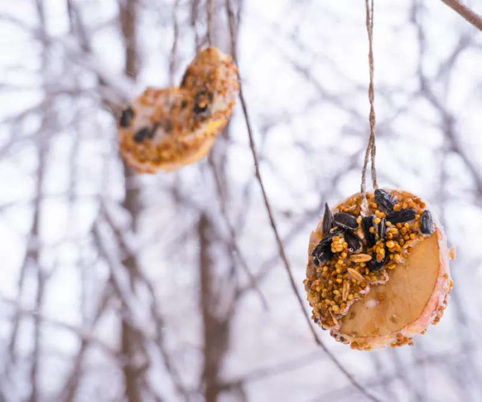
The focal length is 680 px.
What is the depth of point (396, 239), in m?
0.259
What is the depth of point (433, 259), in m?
0.255
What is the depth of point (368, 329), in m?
0.260
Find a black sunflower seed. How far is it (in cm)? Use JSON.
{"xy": [401, 215], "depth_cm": 26.1}
